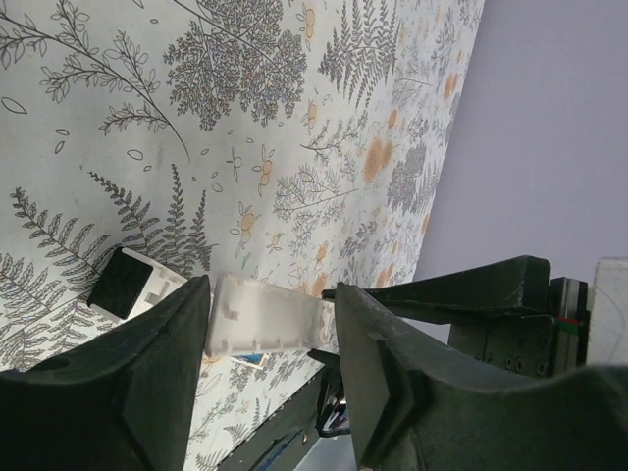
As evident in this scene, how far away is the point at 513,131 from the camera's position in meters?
0.739

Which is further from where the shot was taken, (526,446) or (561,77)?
(561,77)

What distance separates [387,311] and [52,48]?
135 mm

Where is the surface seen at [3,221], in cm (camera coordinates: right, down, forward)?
(-10.4, -0.5, 13.2)

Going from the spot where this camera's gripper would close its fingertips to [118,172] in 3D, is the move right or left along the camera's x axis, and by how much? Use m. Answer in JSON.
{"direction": "left", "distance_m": 0.067}

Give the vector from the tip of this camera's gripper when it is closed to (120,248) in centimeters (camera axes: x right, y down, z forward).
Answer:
(-7.0, -1.5, 2.7)

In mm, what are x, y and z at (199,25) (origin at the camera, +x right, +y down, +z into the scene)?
(-52, -94, 186)

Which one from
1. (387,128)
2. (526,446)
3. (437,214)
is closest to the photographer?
(526,446)

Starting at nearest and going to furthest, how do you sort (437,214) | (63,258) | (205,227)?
1. (63,258)
2. (205,227)
3. (437,214)

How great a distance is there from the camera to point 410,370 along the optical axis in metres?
0.074

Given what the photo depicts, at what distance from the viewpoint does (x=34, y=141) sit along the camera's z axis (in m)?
0.135

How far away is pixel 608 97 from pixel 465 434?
79.4 cm

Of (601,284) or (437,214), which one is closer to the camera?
(601,284)

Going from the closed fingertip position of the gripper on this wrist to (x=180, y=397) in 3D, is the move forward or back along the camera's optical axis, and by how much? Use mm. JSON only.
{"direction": "back", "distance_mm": 54}

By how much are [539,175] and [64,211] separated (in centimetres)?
75.3

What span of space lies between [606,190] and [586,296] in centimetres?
64.1

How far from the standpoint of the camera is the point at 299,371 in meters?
0.423

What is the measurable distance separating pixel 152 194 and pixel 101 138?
0.122ft

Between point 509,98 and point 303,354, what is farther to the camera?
point 509,98

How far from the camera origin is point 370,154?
1.397 feet

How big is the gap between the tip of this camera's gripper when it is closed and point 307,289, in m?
0.236

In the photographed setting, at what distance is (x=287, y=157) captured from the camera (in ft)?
0.941

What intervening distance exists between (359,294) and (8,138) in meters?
0.122

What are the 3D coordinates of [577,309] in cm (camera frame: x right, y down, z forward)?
(10.2, 2.9, 17.0)

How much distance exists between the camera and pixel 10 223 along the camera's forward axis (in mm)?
135

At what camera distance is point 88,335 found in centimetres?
17.7

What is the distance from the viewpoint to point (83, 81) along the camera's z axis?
0.145m
